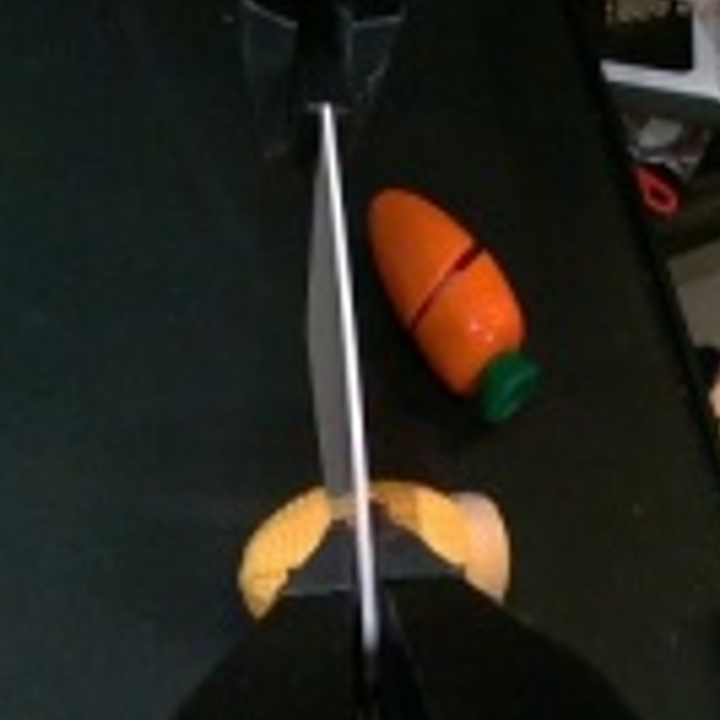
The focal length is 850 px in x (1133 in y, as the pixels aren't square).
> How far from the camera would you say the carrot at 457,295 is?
0.304 metres.
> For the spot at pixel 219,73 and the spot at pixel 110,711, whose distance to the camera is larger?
The spot at pixel 219,73.
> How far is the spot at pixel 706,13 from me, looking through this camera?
0.783 metres.
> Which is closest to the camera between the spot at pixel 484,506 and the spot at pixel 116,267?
The spot at pixel 484,506.
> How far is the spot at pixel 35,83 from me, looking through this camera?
0.353 metres.
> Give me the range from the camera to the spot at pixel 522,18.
0.469 metres.
